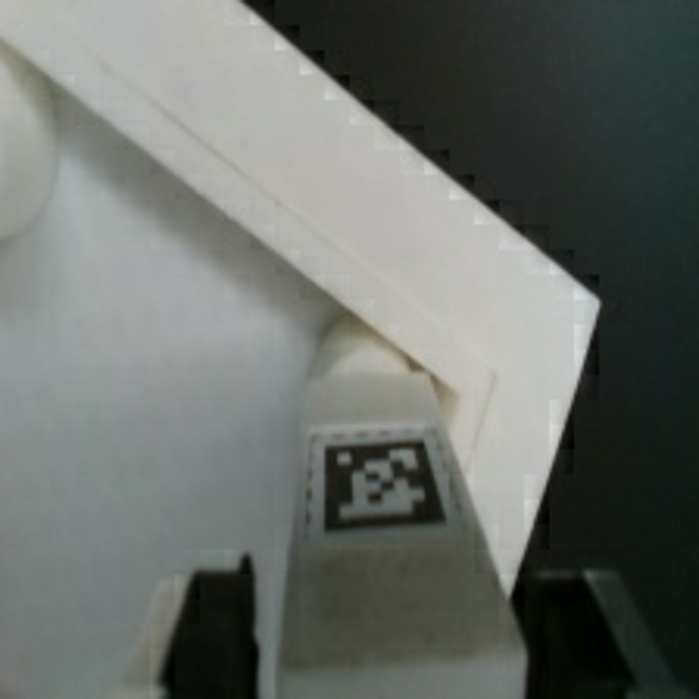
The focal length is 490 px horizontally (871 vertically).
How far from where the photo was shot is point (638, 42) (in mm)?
146

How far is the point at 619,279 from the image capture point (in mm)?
156

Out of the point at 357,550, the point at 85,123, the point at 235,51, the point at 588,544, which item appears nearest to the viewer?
the point at 357,550

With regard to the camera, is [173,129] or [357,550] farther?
[173,129]

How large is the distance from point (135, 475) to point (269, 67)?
0.090m

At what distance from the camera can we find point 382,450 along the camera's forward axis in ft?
0.330

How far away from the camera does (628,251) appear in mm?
155

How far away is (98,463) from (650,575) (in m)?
0.187

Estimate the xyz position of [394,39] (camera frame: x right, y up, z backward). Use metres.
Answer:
(0.012, 0.050, -0.144)

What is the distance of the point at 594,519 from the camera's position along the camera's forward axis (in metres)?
0.168

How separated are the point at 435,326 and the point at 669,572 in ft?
0.357

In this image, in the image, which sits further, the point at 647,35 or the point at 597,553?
the point at 597,553

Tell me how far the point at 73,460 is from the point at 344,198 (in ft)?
0.339

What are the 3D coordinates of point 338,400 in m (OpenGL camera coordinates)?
(-0.004, -0.008, -0.117)

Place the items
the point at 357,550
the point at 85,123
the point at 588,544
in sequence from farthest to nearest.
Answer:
the point at 588,544 → the point at 85,123 → the point at 357,550

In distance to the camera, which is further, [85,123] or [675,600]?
[675,600]

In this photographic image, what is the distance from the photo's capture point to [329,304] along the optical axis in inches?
6.04

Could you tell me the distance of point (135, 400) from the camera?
0.156 metres

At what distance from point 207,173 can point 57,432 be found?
3.10 inches

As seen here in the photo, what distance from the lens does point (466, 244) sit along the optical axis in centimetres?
12.6

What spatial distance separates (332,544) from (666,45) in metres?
0.136

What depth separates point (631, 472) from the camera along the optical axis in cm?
16.6

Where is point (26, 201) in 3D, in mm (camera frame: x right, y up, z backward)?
(-91, 22, -137)
